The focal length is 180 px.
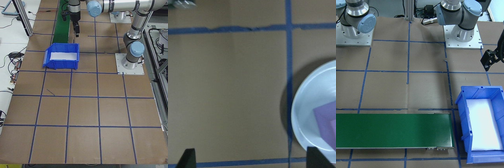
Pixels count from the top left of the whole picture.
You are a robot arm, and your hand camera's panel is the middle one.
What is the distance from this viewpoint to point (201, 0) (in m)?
0.302

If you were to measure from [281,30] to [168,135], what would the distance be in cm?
28.6

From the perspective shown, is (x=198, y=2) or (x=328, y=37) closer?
(x=198, y=2)

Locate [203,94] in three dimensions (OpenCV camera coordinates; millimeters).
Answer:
(-89, 20, 327)

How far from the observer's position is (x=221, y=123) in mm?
340

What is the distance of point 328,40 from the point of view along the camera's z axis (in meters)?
0.339

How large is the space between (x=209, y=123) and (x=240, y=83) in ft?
0.312

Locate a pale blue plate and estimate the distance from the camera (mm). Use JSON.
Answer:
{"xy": [306, 105], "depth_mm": 350}

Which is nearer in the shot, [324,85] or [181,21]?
[181,21]

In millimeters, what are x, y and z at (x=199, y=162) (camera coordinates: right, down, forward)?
(-103, 154, 347)

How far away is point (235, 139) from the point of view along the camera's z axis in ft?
1.142

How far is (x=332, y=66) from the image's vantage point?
34.0 cm

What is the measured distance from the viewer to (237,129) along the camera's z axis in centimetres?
34.6

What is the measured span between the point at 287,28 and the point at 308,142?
8.70 inches

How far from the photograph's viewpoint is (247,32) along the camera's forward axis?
12.57 inches

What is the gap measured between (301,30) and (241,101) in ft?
0.547

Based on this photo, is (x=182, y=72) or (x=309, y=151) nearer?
(x=309, y=151)

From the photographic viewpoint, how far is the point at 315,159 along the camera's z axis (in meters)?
0.131
